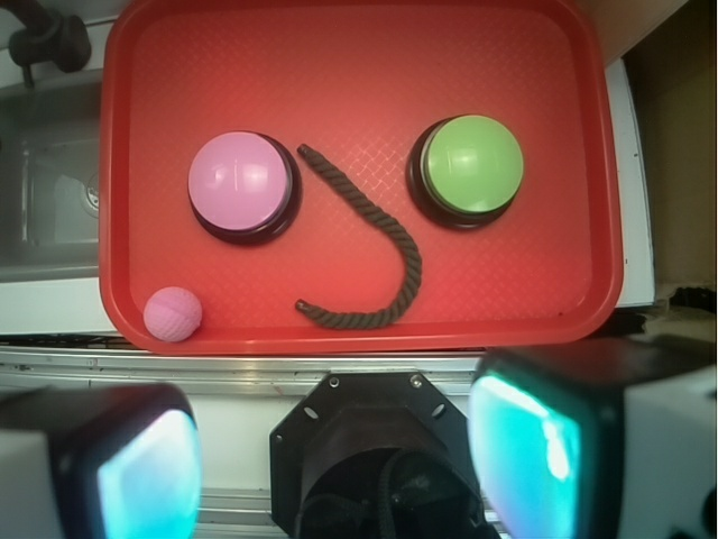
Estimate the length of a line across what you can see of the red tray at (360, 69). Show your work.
Real size ~ 42.0 cm
Edges: (101, 177), (616, 177)
Apparent size = 616 - 101 = 515 px
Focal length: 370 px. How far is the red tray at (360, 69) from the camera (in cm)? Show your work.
Distance from the camera = focal length * real size / apparent size = 370 * 42.0 / 515 = 30.2 cm
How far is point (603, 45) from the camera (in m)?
0.301
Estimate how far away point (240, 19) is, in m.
0.304
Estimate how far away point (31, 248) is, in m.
0.301
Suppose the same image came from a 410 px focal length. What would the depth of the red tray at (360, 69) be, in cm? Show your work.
Distance from the camera = focal length * real size / apparent size = 410 * 42.0 / 515 = 33.4 cm
